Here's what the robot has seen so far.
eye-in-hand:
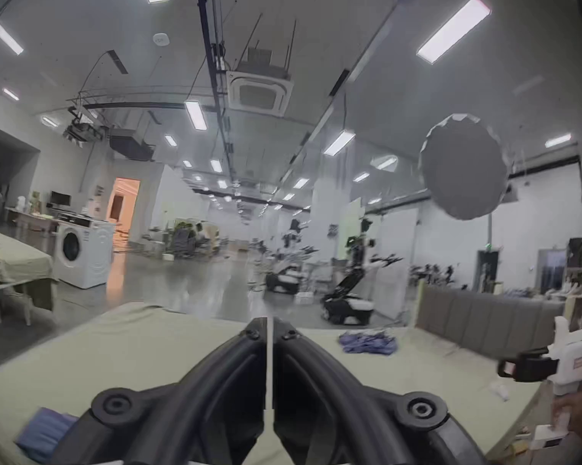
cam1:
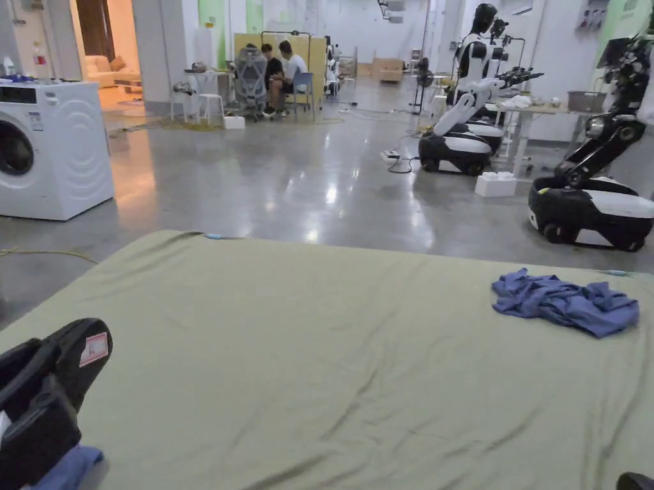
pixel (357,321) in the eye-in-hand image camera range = 2.8 meters
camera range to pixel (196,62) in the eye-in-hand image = 4.0 meters
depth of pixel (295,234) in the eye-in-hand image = 4.5 meters
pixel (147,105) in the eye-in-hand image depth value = 3.7 meters
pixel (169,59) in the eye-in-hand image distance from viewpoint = 3.7 meters
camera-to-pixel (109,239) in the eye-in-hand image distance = 2.1 meters
